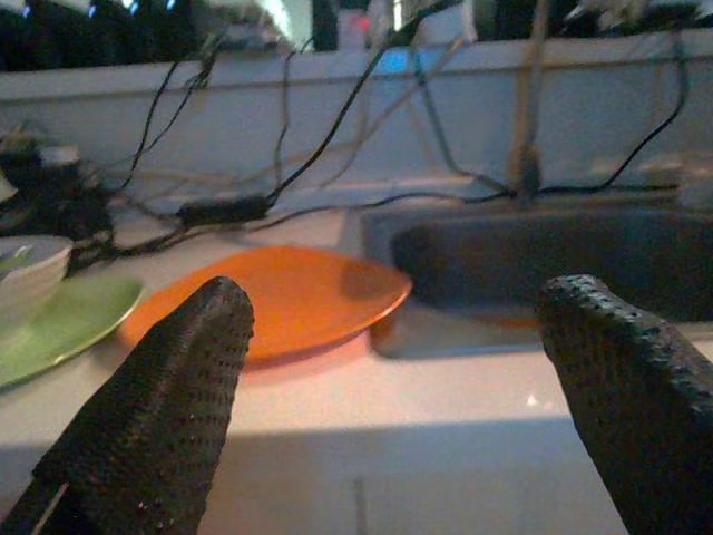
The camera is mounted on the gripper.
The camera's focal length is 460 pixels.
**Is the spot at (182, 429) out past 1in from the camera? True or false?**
True

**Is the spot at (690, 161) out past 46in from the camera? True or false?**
False

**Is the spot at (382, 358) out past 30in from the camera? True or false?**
False

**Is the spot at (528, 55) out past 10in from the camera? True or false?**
True

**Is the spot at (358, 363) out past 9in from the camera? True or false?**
True

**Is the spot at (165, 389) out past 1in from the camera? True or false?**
True

